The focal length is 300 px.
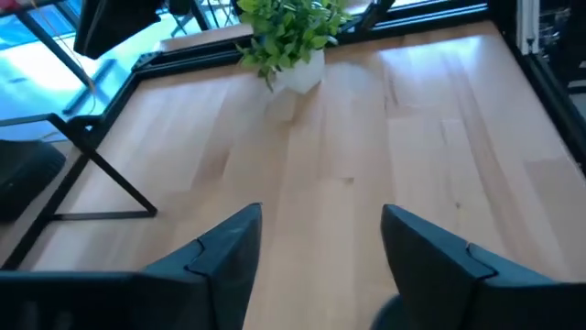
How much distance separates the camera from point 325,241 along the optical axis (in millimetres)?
337

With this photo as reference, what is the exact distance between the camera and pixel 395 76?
1.578 ft

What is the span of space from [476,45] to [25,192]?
0.612 metres

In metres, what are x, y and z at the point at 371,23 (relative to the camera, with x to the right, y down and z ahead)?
(0.138, -0.264, 0.537)

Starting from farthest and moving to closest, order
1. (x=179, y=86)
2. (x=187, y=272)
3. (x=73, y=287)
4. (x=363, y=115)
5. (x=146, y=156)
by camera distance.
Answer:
(x=179, y=86) → (x=146, y=156) → (x=363, y=115) → (x=187, y=272) → (x=73, y=287)

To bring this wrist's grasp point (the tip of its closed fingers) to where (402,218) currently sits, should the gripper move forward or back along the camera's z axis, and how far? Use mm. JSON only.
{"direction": "back", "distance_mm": 19}

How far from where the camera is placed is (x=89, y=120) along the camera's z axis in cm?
58.0

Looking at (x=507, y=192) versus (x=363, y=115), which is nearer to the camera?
(x=507, y=192)

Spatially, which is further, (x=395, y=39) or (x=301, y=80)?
(x=395, y=39)

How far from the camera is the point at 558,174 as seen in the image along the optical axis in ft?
1.032

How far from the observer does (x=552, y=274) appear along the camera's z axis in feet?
0.859

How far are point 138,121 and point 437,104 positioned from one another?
550mm

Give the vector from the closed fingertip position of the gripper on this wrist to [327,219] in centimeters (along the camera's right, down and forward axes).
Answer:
(2.7, 4.2, 24.4)

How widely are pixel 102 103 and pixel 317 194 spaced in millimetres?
554

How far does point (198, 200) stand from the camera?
0.424 m

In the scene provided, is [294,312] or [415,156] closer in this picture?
[294,312]

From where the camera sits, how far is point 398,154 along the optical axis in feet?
1.264

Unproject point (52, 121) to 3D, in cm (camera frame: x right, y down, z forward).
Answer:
(-24.4, -4.7, 29.3)

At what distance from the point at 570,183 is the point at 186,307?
398 mm

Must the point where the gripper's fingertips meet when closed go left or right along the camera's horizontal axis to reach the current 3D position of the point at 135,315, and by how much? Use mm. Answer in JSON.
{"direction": "left", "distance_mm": 30}

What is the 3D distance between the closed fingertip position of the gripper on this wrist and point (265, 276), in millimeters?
246

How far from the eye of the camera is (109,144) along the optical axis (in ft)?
1.877

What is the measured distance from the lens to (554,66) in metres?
0.411

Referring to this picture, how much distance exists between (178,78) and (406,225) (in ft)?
2.266

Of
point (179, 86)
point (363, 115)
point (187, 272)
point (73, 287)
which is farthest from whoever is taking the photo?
point (179, 86)

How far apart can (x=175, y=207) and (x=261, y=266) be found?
0.560ft

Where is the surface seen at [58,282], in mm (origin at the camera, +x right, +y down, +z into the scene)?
(-28, 14, 35)
